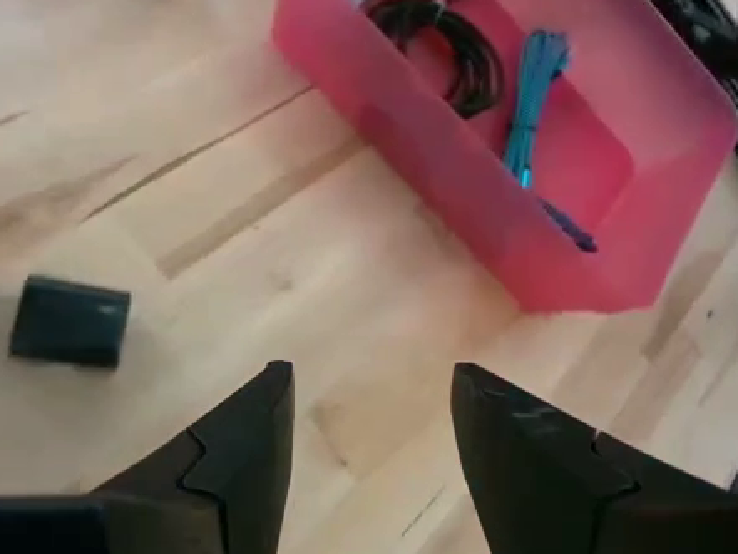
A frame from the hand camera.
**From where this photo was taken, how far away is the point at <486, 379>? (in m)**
0.10 m

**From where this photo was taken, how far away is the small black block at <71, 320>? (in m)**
0.19 m

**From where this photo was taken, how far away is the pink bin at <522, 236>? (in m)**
0.29 m

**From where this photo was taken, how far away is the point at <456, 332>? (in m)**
0.31 m

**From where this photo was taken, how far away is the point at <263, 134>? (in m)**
0.28 m

